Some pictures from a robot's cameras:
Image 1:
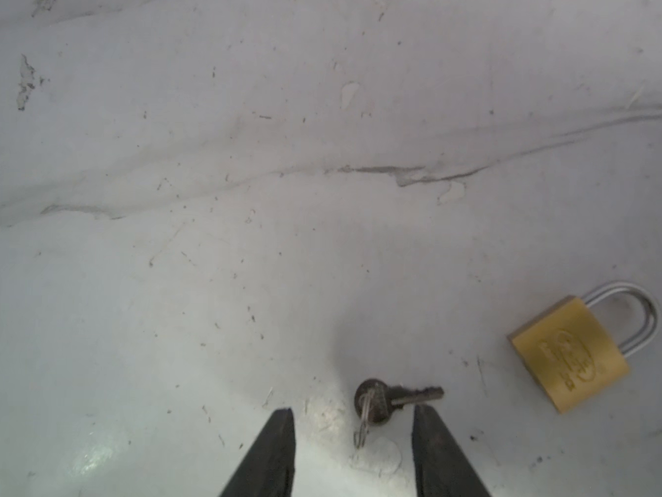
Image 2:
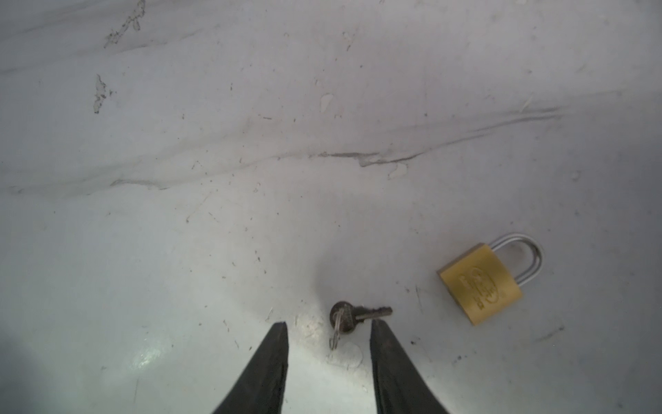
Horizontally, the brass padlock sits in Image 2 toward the right.
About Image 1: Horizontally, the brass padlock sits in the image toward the right.
